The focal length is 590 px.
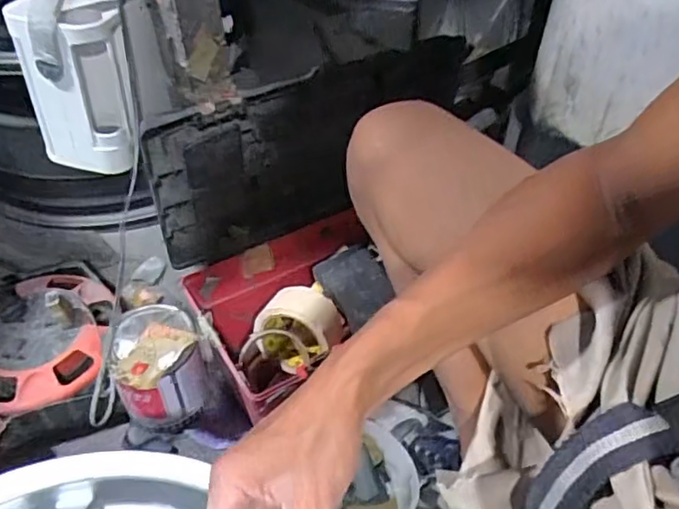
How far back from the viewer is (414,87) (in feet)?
2.41

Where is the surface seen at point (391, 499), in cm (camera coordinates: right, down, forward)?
(5.7, 26.9, 64.6)

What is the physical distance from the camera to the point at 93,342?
27.81 inches

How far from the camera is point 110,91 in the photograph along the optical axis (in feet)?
1.86

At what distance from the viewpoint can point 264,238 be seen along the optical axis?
29.41 inches

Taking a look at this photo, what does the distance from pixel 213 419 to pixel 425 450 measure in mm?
264

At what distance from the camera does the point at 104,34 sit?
507 millimetres

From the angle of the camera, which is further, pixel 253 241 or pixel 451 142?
pixel 253 241

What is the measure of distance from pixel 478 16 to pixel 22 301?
895 millimetres

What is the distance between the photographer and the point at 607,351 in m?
0.41

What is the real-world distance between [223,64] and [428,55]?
25.1cm

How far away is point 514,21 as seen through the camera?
111.9cm

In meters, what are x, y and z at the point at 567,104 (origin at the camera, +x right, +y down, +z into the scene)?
(0.244, -0.161, 0.630)

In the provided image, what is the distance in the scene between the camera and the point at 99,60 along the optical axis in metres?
0.55

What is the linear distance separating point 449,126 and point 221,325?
406 mm

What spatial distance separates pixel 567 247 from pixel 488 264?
5.2 centimetres

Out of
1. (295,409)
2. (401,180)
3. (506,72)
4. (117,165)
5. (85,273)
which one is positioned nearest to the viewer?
(295,409)

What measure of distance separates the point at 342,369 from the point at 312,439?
1.71 inches

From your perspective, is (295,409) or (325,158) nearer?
(295,409)

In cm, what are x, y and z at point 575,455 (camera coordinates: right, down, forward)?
(15.6, 13.2, 38.8)

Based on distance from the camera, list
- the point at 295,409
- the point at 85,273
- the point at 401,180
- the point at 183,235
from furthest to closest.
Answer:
the point at 85,273 → the point at 183,235 → the point at 401,180 → the point at 295,409

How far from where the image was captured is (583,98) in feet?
2.00

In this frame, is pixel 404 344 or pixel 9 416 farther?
pixel 9 416
